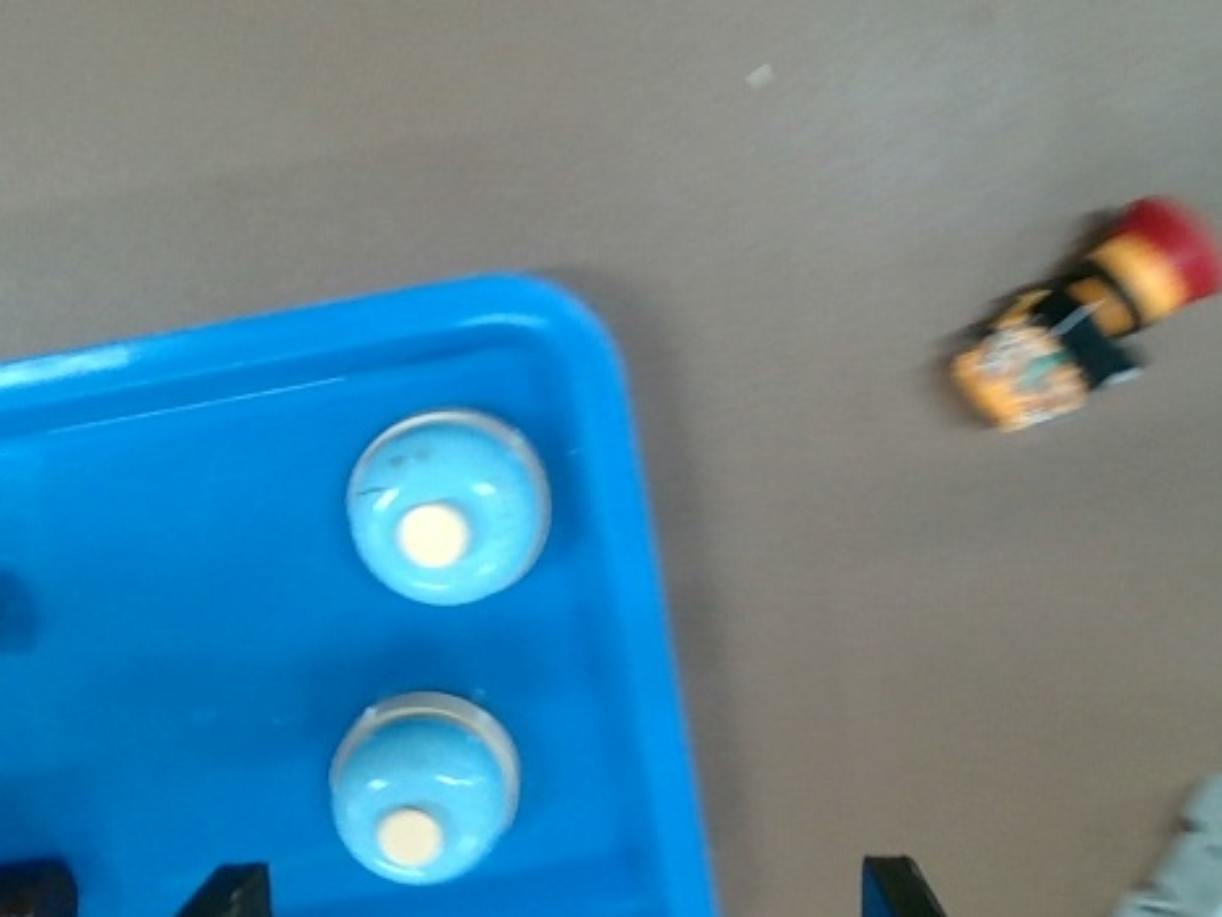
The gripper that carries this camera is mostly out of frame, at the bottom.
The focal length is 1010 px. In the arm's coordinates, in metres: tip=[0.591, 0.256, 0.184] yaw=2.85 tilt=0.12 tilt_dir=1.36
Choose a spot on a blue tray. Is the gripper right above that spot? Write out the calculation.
Blue tray: at (141, 496)
Spot straight below the gripper: (589, 563)
Error right in the picture ~ -0.149 m
Error up in the picture ~ 0.025 m
Picture right, in the arm's axes = (cos(yaw), sin(yaw)) = (cos(2.85), sin(2.85)) = (-0.958, 0.287)
Picture up, in the arm's axes = (-sin(yaw), cos(yaw)) = (-0.287, -0.958)
Move = error right * picture right + error up * picture up = -0.149 * (-0.958, 0.287) + 0.025 * (-0.287, -0.958) = (0.136, -0.067) m
New position = tip + move = (0.591, 0.256) + (0.136, -0.067) = (0.727, 0.189) m
Length of the move = sqrt(0.136**2 + (-0.067)**2) = 0.152 m
Lined up (within 0.02 m)? 0.152 >= 0.02, so no
